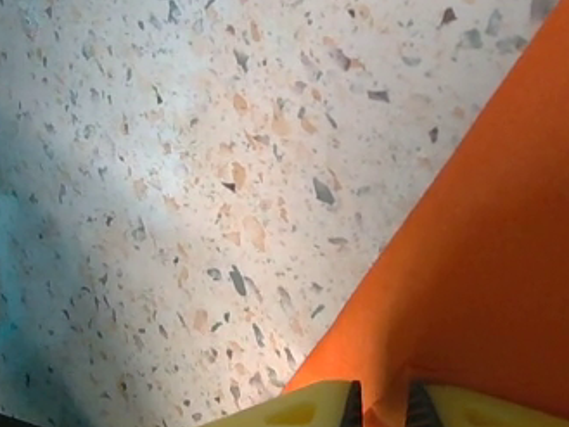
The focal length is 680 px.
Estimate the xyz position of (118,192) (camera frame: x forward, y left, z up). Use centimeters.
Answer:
(13.4, 3.1, 0.4)

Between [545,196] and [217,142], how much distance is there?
0.187 feet

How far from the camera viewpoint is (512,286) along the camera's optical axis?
0.07m

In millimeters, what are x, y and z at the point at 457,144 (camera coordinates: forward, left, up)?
(79, -21, 8)

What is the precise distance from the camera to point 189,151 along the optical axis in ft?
0.38

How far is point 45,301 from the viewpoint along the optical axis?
0.551ft

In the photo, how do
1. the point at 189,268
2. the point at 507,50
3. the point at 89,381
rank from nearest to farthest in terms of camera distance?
1. the point at 507,50
2. the point at 189,268
3. the point at 89,381

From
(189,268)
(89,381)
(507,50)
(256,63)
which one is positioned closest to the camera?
(507,50)

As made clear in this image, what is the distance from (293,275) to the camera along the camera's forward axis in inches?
4.14

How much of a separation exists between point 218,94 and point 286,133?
15mm

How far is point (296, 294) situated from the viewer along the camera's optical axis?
0.347 ft

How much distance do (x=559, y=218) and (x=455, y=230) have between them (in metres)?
0.01

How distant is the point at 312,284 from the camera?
103 mm

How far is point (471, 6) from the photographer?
0.239 ft

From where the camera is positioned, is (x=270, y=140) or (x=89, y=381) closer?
(x=270, y=140)

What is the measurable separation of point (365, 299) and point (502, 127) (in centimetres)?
3.4

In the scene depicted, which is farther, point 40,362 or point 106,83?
point 40,362

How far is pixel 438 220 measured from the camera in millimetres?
80

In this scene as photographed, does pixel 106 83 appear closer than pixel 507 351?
No

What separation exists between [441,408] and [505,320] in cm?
1.3

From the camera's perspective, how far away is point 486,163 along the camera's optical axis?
0.240 ft

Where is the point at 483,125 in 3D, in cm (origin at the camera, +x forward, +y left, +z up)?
(7.3, -2.2, 1.0)
